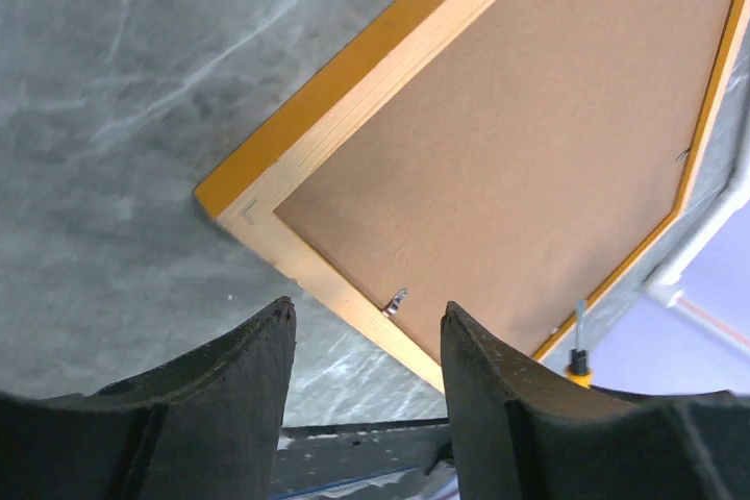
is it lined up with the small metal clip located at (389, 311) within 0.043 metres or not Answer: No.
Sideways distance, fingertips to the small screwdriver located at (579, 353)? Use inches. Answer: 5.8 right
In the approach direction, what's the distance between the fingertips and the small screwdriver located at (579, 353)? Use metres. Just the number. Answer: 0.071
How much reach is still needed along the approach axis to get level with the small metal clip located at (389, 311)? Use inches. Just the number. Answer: 2.1
